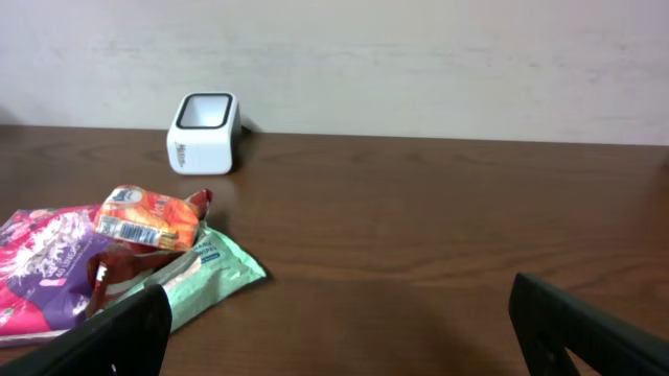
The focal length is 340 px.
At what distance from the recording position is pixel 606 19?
0.49 metres

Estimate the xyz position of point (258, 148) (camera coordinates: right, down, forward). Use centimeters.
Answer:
(-11.9, -6.2, 55.6)

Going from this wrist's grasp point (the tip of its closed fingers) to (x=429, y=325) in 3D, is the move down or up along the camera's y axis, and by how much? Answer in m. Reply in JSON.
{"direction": "down", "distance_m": 0.078}

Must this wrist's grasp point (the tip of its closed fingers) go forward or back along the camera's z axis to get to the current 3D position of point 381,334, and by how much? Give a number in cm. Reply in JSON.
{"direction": "forward", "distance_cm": 17.2}

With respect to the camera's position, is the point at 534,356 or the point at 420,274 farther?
the point at 420,274

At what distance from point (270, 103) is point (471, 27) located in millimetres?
340

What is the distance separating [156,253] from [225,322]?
7.8 cm

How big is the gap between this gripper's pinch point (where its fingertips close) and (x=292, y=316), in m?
0.20

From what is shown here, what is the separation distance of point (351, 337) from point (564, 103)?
53.8 centimetres

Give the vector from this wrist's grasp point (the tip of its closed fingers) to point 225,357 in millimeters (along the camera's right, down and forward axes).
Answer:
(-78, 92, 155)

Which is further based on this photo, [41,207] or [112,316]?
[41,207]

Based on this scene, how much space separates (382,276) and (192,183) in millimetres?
290

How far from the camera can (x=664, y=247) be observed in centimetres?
35.6

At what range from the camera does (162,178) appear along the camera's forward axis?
0.47 m

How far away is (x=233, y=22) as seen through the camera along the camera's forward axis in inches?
20.48

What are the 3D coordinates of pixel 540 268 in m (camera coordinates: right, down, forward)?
(0.204, 0.080, 0.327)

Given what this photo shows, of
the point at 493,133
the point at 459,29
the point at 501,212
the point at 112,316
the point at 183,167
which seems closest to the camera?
the point at 112,316

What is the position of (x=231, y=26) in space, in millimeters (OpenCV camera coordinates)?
(-155, -249, 524)

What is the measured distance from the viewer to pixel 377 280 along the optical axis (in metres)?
0.32

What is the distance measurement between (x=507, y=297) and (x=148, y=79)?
0.61m

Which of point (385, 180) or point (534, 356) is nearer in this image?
point (534, 356)

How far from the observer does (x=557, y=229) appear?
14.98 inches

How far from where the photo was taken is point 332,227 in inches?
15.04

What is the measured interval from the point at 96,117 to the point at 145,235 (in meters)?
0.49

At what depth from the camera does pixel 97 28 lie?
0.54m

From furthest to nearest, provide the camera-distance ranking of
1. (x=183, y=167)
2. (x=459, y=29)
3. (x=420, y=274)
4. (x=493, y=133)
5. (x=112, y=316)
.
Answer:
(x=493, y=133), (x=459, y=29), (x=183, y=167), (x=420, y=274), (x=112, y=316)

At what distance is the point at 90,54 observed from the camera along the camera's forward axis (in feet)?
1.84
